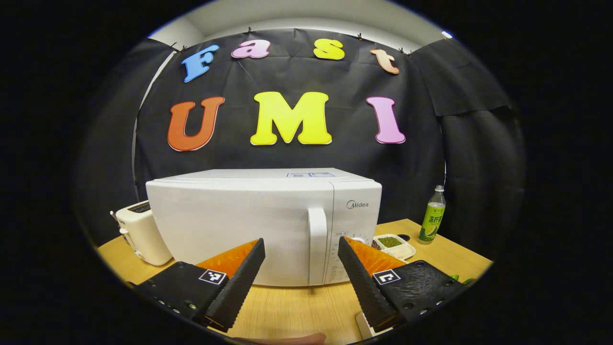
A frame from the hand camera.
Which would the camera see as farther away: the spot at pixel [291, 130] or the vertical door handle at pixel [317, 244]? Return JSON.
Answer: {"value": "spot at pixel [291, 130]"}
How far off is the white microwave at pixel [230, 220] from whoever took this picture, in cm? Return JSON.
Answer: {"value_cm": 17.9}
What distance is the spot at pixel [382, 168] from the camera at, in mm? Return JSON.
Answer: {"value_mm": 595}
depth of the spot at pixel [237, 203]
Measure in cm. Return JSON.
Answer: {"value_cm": 17.7}
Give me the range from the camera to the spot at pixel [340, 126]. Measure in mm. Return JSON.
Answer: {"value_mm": 593}
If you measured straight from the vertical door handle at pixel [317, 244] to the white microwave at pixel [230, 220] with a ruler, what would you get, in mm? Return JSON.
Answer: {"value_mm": 119}
